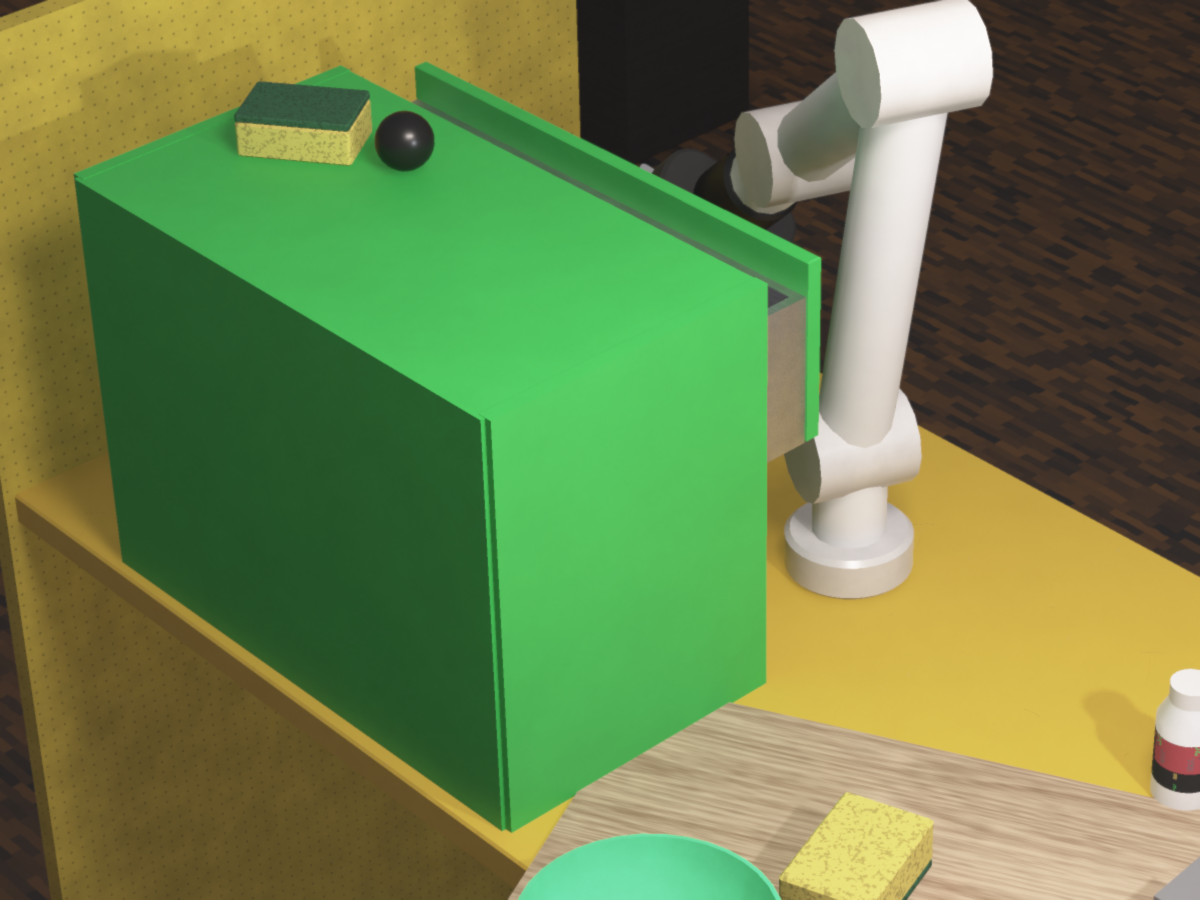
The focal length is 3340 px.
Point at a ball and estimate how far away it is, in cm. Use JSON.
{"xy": [404, 141], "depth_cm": 234.6}
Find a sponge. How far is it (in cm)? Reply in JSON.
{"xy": [303, 123], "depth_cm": 237.0}
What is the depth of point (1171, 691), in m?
2.243
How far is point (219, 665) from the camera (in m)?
2.480
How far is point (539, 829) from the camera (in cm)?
227.9
